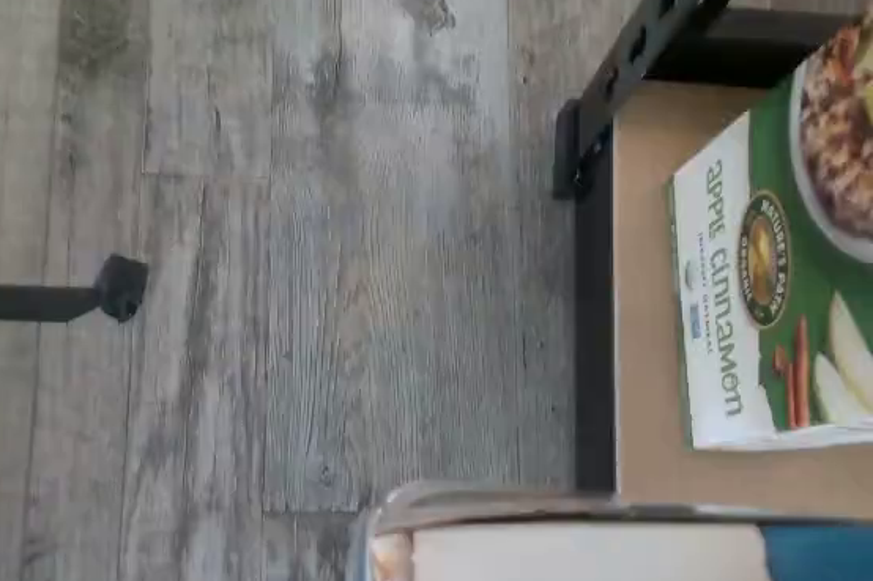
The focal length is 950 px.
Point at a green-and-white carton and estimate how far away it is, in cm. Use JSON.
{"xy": [772, 202], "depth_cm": 33.9}
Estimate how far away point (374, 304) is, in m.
0.502
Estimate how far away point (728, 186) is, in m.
0.373
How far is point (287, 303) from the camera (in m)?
0.499
